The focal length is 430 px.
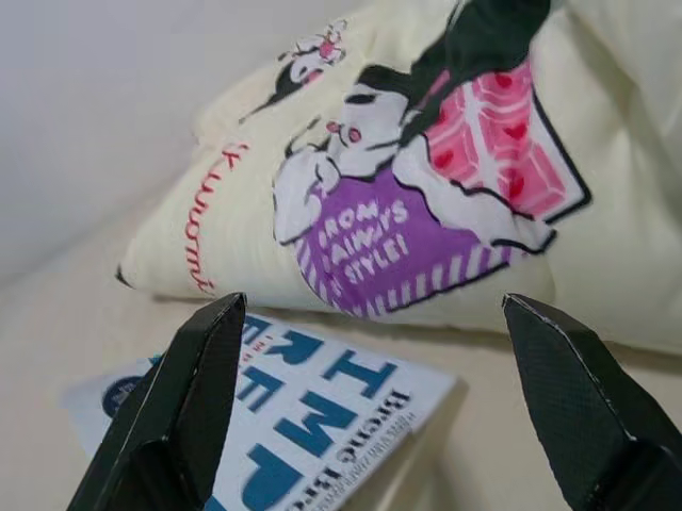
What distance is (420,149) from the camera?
209mm

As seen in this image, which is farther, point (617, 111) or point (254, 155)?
point (254, 155)

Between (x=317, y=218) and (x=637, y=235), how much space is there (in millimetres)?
157

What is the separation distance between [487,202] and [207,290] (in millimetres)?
276

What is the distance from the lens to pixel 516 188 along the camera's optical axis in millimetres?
169

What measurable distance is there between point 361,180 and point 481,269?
0.085m

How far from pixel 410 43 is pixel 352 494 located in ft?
1.082

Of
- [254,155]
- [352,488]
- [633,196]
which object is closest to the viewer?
[633,196]

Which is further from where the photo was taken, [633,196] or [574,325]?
[633,196]

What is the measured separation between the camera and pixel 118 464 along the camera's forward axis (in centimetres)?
6.1

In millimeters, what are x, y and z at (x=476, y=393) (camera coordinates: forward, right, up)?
(211, 67, -70)

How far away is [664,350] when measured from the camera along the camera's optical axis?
0.167 m

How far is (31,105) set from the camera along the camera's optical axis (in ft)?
2.851

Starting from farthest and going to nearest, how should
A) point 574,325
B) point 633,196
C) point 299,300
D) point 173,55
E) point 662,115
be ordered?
point 173,55 → point 299,300 → point 633,196 → point 662,115 → point 574,325

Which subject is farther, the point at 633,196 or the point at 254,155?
the point at 254,155

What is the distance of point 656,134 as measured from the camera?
0.430 ft

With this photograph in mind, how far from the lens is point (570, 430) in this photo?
7.9 centimetres

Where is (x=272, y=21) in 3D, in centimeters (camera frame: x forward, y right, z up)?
(83.2, -12.9, 43.9)

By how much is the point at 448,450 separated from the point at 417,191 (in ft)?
0.394

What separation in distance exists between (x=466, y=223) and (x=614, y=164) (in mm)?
56

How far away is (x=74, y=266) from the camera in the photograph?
31.72 inches

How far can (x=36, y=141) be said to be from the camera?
35.41 inches

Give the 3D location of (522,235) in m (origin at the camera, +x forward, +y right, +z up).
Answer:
(0.169, 0.071, 0.006)
